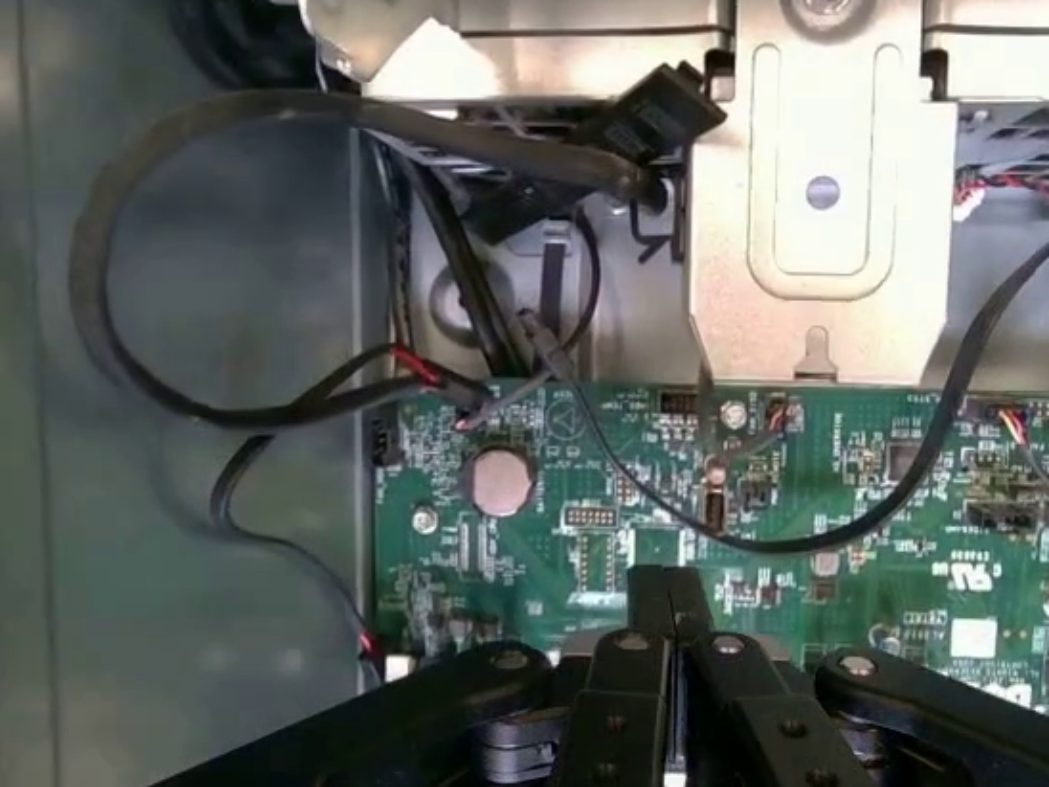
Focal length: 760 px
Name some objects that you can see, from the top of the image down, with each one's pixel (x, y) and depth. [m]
- black cable: [580, 221]; 0.240 m
- black cable: [92, 236]; 0.109 m
- black cable: [487, 318]; 0.237 m
- silver screw: [734, 414]; 0.227 m
- black cable: [221, 496]; 0.149 m
- silver screw: [424, 517]; 0.237 m
- silver screw: [510, 659]; 0.106 m
- silver screw: [860, 667]; 0.104 m

